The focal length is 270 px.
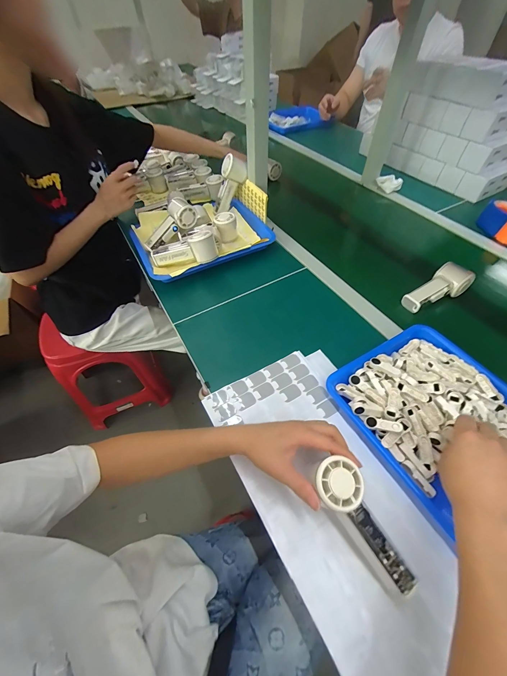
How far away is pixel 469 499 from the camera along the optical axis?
275 mm

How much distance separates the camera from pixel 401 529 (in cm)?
34.5

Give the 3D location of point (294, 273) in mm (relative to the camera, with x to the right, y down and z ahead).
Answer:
(99, -158, 665)

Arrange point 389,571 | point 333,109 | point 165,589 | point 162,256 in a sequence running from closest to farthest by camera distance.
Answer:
point 389,571
point 165,589
point 162,256
point 333,109

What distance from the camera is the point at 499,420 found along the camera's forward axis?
0.400 meters

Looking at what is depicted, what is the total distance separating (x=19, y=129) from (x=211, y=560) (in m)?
0.892

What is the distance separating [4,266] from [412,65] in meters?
1.100

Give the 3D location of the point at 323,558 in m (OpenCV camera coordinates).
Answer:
(0.087, 0.272, 0.337)

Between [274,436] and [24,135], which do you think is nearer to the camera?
[274,436]

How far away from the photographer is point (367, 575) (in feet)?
1.064

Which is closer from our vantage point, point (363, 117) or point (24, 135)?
point (24, 135)

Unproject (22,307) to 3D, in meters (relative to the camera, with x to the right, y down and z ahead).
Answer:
(-1.019, -0.134, 1.205)

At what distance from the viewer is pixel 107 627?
33.4cm

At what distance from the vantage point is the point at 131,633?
0.335 metres

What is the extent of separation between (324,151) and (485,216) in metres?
0.850

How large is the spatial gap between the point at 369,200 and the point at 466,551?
1076 mm

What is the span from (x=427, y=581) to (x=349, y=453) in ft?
0.513

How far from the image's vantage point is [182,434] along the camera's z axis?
0.377 meters

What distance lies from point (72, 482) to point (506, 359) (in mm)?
844

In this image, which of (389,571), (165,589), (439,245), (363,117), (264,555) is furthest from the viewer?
(363,117)

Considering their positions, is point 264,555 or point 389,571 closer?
point 389,571

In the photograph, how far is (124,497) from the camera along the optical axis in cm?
102.5

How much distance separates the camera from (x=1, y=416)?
4.089 feet
